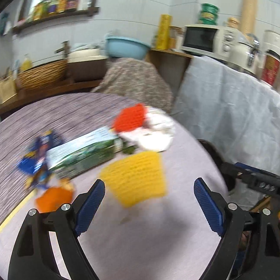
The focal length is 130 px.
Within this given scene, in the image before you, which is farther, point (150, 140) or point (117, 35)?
point (117, 35)

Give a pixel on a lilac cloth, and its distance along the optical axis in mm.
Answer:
(149, 237), 143 mm

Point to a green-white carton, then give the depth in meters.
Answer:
[82, 154], 0.190 meters

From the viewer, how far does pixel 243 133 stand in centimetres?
44.7

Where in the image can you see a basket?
(41, 74)

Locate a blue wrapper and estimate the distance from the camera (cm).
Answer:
[37, 159], 15.9 cm

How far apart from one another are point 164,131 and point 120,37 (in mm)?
740

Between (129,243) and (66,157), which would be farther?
(66,157)

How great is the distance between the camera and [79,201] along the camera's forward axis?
3.01 inches

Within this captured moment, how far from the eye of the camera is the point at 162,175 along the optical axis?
213 millimetres

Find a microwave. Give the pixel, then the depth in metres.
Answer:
(203, 39), 0.613 metres

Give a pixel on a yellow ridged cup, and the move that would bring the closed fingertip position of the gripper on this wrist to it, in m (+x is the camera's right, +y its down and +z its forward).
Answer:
(135, 177), offset (-0.017, 0.020, 0.073)

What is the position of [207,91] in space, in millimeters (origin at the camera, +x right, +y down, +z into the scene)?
(352, -258, 603)

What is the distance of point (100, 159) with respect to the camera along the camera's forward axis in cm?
22.0

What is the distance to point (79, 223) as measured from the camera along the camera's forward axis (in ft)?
0.201

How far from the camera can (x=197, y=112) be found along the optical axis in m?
0.683

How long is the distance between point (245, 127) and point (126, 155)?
20.38 inches

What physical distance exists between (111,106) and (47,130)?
216 mm

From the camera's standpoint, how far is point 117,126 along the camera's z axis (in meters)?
0.289

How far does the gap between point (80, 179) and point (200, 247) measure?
8.58 inches

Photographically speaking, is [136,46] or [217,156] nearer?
[217,156]

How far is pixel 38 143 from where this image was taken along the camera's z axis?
0.170 metres

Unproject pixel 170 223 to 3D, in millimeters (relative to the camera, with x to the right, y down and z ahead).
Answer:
(41, 120, 160)
